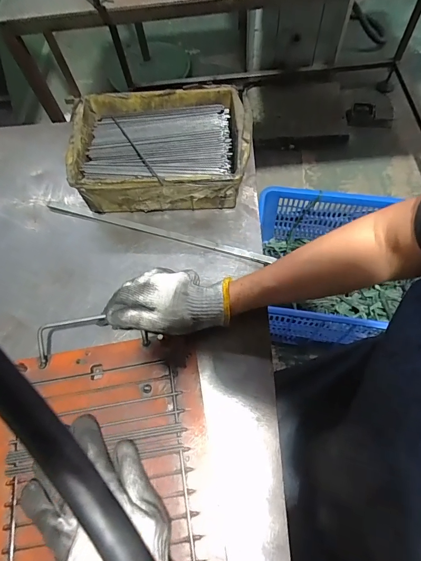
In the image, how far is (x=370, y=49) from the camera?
1636 millimetres

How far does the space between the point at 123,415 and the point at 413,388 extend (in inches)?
11.70

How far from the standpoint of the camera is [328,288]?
0.389 metres

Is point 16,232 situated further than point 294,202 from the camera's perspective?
No

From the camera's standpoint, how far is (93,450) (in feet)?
1.157

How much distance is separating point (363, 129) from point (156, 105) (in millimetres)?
1229

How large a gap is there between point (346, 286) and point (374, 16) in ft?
5.923

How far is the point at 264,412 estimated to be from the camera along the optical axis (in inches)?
15.69

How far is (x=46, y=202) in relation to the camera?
0.534 m

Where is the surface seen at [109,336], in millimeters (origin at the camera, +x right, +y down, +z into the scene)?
(-134, 74, 442)

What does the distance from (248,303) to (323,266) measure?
0.095 meters

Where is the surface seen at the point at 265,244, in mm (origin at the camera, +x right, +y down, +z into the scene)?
(205, -136, 1253)

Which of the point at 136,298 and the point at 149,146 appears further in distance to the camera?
the point at 149,146

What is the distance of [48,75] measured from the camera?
5.400 feet

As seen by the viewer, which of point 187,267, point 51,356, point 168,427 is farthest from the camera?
point 187,267

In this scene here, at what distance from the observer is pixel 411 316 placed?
283 mm

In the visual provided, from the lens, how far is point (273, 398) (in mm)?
403

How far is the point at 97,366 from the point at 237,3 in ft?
2.150

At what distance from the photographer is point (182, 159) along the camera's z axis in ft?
1.582

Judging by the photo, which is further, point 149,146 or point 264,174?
point 264,174

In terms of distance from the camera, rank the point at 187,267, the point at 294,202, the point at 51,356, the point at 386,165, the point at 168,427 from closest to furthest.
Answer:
1. the point at 168,427
2. the point at 51,356
3. the point at 187,267
4. the point at 294,202
5. the point at 386,165

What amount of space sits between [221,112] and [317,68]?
1267 millimetres

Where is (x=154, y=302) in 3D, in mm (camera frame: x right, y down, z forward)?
(-64, 26, 382)
